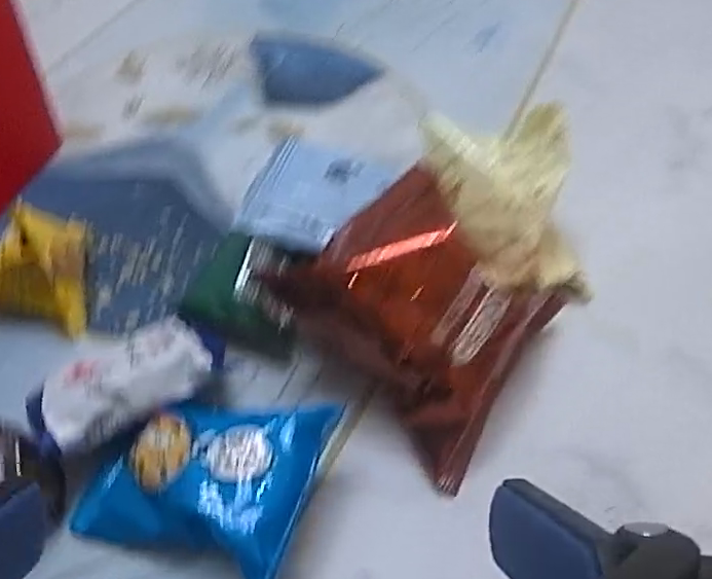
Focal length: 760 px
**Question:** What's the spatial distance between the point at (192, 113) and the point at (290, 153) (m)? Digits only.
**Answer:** 0.107

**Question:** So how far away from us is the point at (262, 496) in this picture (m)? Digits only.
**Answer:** 0.220

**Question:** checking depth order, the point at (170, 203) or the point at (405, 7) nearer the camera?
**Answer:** point at (170, 203)

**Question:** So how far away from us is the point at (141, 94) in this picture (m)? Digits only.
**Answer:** 0.424

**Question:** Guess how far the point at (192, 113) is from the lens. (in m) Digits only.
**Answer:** 0.407

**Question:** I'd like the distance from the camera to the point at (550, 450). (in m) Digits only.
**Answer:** 0.263

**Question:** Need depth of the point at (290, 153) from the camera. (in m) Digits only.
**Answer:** 0.328

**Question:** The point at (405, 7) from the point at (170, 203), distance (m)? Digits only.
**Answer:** 0.223

